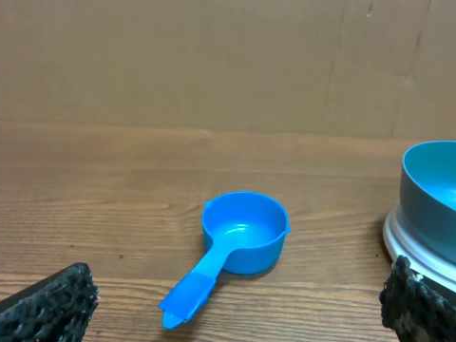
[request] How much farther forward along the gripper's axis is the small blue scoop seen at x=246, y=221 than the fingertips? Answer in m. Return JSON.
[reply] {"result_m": 0.220}
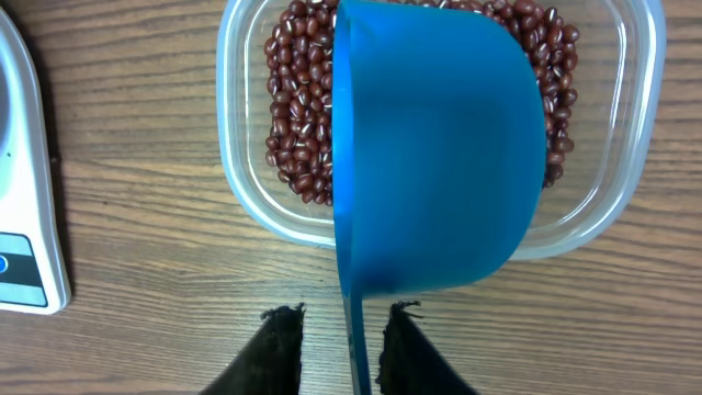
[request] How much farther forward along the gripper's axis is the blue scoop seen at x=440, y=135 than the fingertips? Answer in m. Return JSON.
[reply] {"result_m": 0.007}
